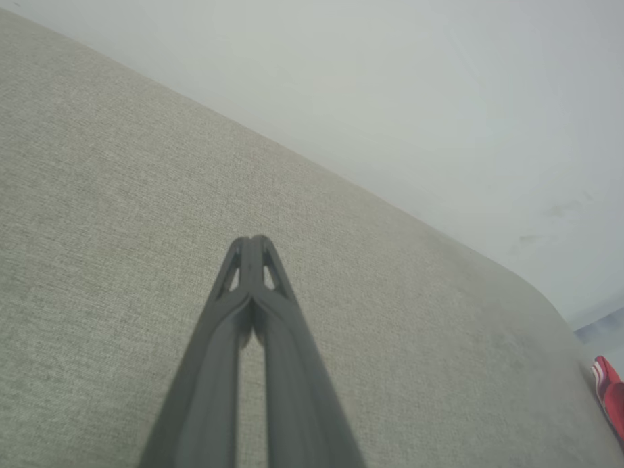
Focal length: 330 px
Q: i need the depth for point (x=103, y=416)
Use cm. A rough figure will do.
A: 14 cm.
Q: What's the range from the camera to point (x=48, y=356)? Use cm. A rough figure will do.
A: 14 cm.
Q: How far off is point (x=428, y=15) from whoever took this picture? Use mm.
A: 526 mm.
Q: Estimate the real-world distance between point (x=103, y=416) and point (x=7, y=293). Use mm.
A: 78 mm.
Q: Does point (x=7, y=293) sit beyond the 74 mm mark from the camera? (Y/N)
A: Y.
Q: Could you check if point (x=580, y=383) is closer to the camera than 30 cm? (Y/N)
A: N.
